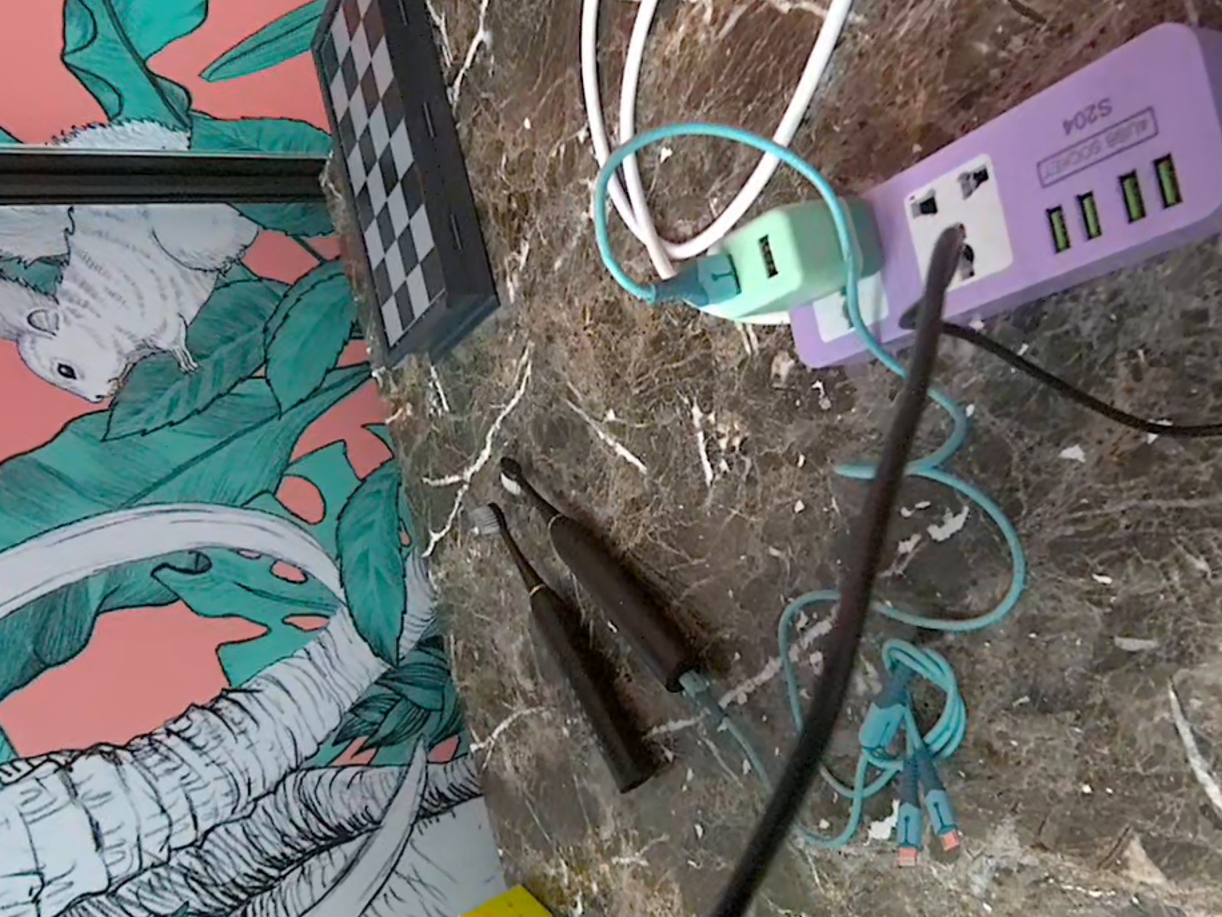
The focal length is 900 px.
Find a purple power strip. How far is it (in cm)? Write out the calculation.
Location: (1129, 160)
Edge pixels: (1026, 100), (1092, 276)
Span in the image = sqrt((1092 - 1026)^2 + (276 - 100)^2) = 188 px
True span ≈ 5.2 cm
Distance = focal length * true span / span in the image = 900 * 5.2 / 188 = 24.9 cm
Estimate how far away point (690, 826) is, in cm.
52.3
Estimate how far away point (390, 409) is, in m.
0.79
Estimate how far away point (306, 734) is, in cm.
75.5
